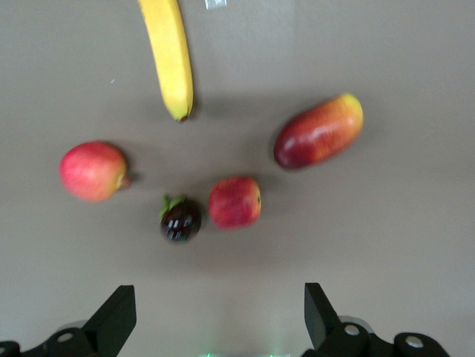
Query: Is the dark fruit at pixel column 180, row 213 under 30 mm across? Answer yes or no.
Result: No
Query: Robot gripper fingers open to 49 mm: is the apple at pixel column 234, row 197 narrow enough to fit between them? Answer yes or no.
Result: No
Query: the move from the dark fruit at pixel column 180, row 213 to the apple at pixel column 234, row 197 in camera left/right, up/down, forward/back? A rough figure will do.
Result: 76 mm to the right, 24 mm up, 30 mm back
